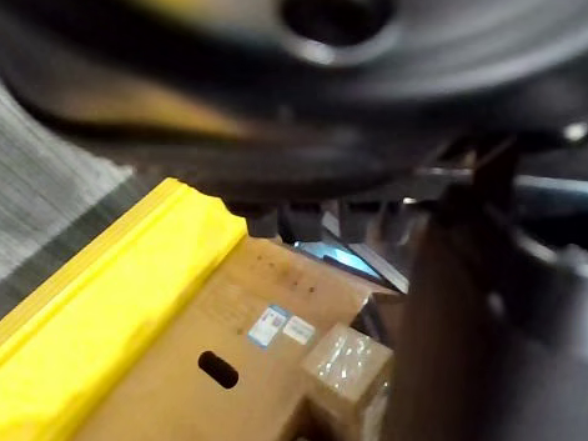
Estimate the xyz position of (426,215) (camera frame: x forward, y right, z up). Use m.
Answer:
(0.088, 0.032, 0.001)

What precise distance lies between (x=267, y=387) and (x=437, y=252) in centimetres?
44.8

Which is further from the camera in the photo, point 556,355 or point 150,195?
point 150,195

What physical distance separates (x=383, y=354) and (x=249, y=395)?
0.188 m

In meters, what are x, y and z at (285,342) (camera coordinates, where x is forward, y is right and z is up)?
(0.487, -0.012, -0.164)

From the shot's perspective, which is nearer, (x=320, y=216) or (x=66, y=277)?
(x=320, y=216)

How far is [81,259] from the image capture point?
0.509 m

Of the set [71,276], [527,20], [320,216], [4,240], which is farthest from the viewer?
[4,240]

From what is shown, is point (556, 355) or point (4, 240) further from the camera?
point (4, 240)

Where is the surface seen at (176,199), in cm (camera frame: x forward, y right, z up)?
(54.0, -16.0, 2.7)

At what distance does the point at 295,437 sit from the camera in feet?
1.398

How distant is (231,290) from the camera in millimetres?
588

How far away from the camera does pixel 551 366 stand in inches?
1.59

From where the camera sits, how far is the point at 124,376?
22.30 inches

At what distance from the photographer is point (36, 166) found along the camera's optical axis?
2.232 ft

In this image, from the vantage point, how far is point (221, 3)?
0.043 m

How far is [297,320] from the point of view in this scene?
1.652 feet

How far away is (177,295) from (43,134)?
0.350m

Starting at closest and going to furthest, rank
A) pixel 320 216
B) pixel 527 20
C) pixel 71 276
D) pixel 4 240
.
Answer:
1. pixel 527 20
2. pixel 320 216
3. pixel 71 276
4. pixel 4 240

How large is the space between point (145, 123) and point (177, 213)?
1.702 ft

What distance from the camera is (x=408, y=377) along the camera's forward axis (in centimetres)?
6.2

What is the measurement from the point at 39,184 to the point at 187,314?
1.134 ft

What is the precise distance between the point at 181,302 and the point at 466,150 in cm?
59.7
